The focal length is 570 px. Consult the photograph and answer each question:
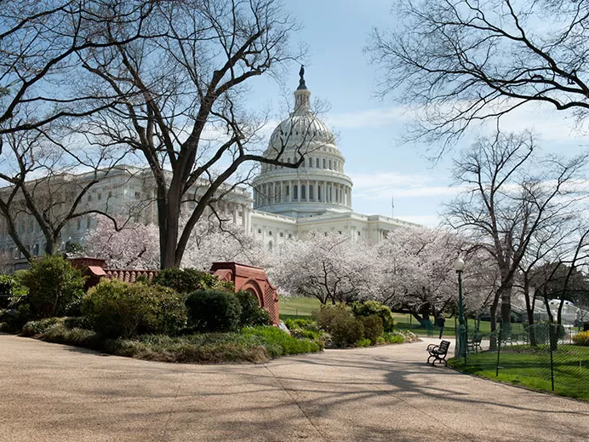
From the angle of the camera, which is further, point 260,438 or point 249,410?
point 249,410

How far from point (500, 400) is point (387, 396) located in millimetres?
2225

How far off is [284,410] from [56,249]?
81.4 feet

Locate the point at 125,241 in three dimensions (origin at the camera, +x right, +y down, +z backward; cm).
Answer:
(-1637, 198, -5523)

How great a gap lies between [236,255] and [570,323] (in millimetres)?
33332

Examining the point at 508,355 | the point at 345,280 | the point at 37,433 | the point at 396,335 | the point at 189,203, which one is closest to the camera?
the point at 37,433

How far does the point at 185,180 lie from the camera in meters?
23.1

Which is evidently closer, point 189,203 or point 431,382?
point 431,382

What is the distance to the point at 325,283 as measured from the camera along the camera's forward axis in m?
47.3

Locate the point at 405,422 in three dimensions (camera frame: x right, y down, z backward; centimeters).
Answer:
(152, 277, -785)

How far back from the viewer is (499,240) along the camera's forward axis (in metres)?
27.1

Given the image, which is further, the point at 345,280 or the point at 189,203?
the point at 189,203

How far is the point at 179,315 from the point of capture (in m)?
15.6

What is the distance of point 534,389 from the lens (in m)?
12.3

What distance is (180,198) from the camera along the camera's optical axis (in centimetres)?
2312

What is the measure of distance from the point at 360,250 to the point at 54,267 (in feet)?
169

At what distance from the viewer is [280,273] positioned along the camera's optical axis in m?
60.0

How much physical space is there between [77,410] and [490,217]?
2354 cm

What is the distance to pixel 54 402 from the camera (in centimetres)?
761

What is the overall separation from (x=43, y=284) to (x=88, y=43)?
10428mm

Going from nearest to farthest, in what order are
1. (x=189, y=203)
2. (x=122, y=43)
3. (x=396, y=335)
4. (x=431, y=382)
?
1. (x=122, y=43)
2. (x=431, y=382)
3. (x=396, y=335)
4. (x=189, y=203)

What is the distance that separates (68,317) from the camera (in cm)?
1750

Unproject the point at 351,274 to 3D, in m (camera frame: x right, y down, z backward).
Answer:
(5.20, 4.93, -52.58)
